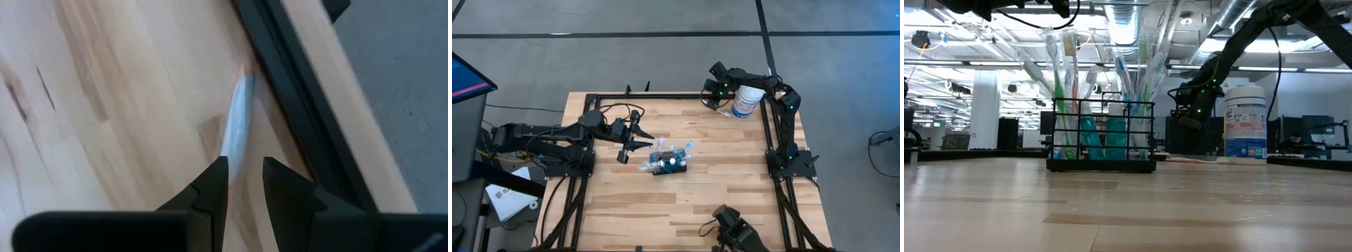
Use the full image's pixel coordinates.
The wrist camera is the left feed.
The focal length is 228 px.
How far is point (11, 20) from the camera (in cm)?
14.6
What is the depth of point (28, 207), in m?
0.14
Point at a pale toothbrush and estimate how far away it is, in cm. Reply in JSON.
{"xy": [238, 123], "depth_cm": 12.6}
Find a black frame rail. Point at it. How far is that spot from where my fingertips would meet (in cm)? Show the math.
Where the fingertips would meet: pixel (245, 165), depth ≈ 10.9 cm
Black frame rail: pixel (294, 91), depth ≈ 11.5 cm
Forward = object depth − fingertip depth = 11.5 − 10.9 = 0.6 cm
Right of the fingertips ≈ 2.5 cm
Down from the fingertips ≈ -3.7 cm
Straight-line distance = √(forward² + right² + down²) = √(0.6² + 2.5² + (-3.7)²) = 4.5 cm
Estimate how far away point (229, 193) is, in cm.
12.7
